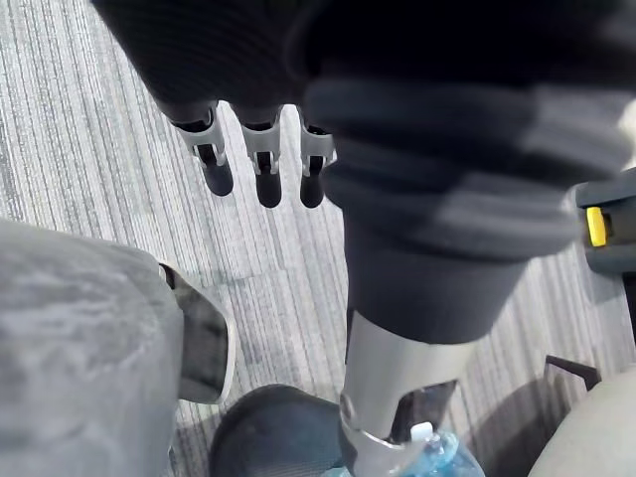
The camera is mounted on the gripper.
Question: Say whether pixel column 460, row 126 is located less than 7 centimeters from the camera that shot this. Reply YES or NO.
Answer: YES

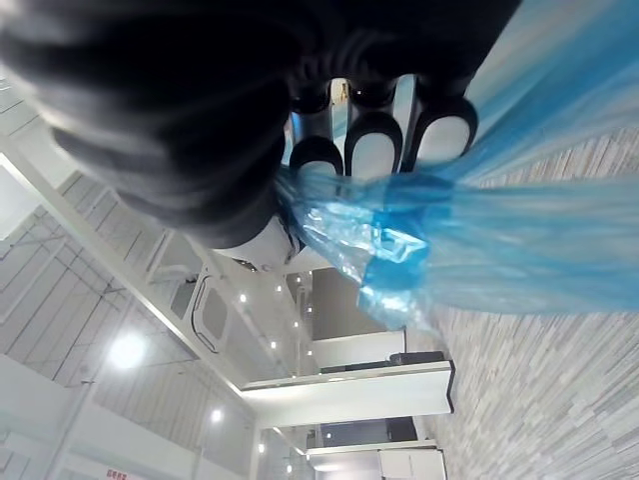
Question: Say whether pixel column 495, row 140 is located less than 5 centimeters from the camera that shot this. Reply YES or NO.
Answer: NO

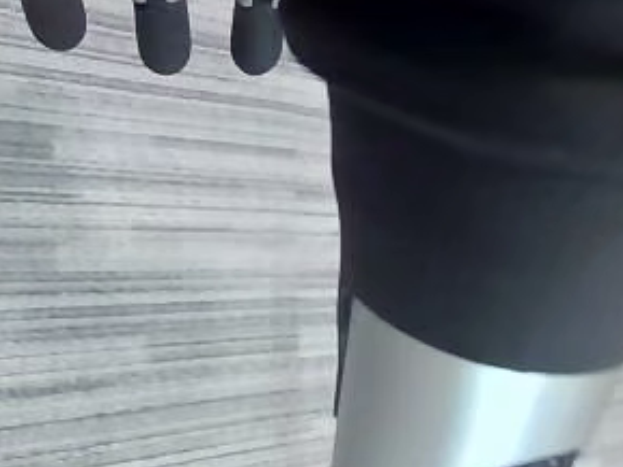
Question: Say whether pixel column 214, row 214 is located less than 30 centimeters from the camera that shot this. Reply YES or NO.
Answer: NO

